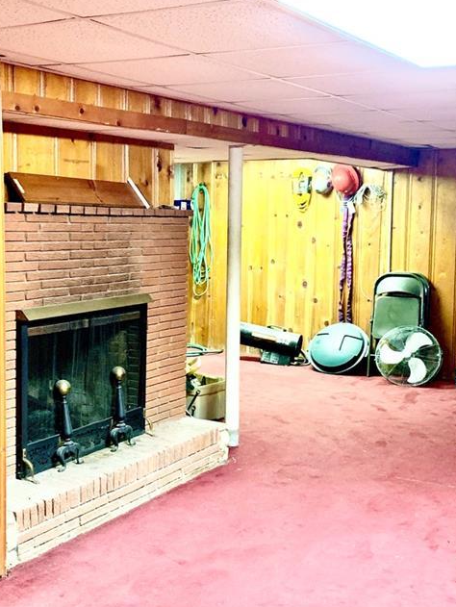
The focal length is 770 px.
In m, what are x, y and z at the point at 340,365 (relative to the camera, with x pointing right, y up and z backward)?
(1.12, -0.61, -7.71)

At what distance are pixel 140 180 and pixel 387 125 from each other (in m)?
1.90

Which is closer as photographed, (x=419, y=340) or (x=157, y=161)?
(x=157, y=161)

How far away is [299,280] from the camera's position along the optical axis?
8.50 m

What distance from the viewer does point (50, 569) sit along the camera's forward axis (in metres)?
3.44

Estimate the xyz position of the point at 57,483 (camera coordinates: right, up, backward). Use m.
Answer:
(-0.85, -0.90, -3.84)

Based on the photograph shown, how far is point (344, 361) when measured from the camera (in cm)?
770

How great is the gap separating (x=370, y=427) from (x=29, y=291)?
3.00 metres

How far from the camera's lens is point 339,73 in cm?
342

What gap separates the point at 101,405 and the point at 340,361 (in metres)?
3.76

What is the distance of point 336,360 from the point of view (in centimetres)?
775

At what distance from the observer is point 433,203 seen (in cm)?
760

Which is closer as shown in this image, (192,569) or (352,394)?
(192,569)

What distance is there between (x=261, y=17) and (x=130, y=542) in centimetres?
252

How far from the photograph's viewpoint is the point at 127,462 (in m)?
4.22

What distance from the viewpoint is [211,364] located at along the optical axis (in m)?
8.27

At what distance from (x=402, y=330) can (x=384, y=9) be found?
4.96 metres

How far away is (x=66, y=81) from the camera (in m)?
3.59

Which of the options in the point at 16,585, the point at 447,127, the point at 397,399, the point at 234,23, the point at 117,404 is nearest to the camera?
the point at 234,23

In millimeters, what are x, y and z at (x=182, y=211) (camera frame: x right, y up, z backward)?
(-296, 598, -4961)

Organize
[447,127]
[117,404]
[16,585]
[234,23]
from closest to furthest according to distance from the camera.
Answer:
1. [234,23]
2. [16,585]
3. [117,404]
4. [447,127]

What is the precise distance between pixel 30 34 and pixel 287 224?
600 cm

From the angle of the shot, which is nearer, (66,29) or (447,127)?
(66,29)
